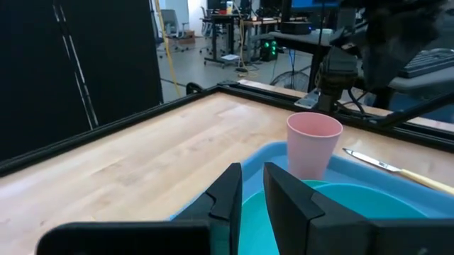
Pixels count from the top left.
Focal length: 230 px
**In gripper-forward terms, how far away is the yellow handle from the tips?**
Still 25.1cm.

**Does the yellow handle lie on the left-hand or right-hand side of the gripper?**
Confirmed: right.

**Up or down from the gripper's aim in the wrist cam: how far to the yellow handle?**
Moving 15.7cm down aligns it.

